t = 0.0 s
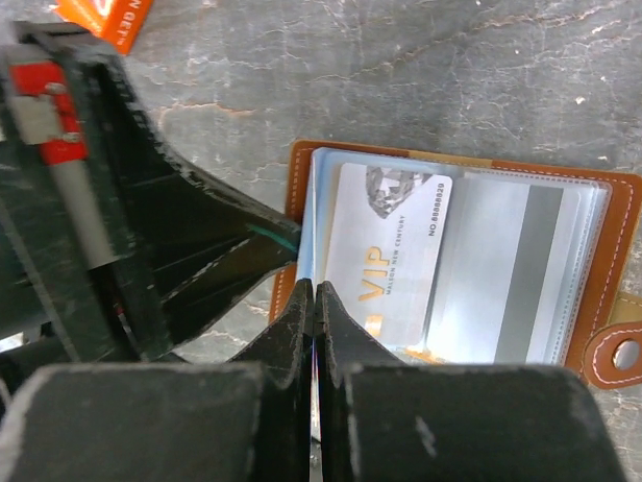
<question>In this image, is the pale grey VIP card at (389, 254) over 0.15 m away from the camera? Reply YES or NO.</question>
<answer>YES</answer>
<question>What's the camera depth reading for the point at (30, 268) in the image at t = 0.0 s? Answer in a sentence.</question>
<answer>The point at (30, 268) in the image at t = 0.0 s sits about 0.091 m away.</answer>
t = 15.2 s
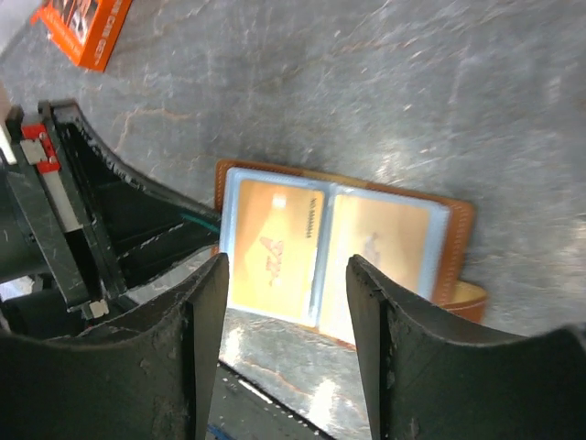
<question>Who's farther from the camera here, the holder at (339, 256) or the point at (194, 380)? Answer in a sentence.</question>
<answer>The holder at (339, 256) sits farther back.</answer>
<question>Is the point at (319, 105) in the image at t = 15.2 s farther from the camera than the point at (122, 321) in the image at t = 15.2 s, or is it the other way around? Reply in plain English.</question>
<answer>Probably the point at (319, 105) in the image at t = 15.2 s.</answer>
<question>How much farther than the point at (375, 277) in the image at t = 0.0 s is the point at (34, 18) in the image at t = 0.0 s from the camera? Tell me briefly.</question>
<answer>Approximately 0.154 m.</answer>
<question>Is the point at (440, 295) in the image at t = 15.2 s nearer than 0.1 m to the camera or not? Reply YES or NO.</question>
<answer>NO</answer>
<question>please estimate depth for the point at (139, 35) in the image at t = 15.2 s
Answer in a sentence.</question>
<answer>I'd estimate 0.302 m.</answer>
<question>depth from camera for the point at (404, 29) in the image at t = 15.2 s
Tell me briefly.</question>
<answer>Estimated at 0.192 m.</answer>
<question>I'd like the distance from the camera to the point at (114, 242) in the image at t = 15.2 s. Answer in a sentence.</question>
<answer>Its depth is about 0.199 m.</answer>
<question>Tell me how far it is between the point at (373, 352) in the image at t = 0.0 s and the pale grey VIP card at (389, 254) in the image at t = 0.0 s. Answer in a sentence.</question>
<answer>The distance is about 0.102 m.</answer>
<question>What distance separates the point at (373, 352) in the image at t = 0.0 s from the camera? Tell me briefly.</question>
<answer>Estimated at 0.085 m.</answer>
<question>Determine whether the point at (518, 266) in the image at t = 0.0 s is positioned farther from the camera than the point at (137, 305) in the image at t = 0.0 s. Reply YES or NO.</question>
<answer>YES</answer>
